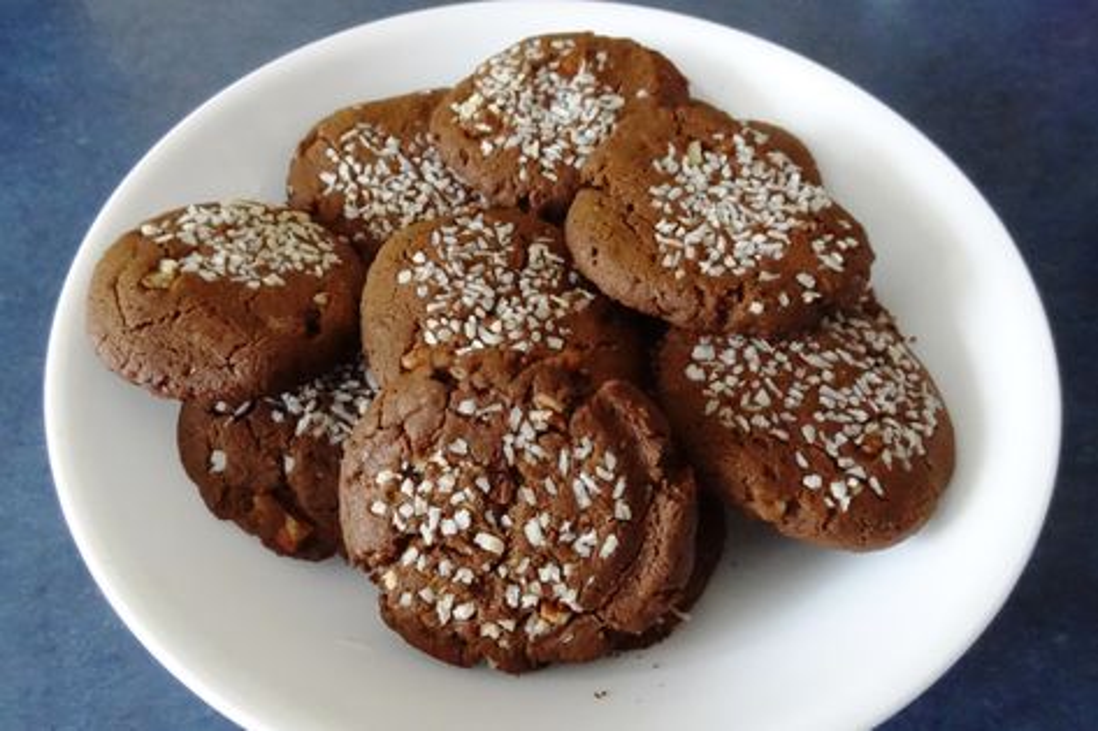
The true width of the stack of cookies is 0.17 metres.
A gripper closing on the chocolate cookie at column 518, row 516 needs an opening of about 0.07 metres.
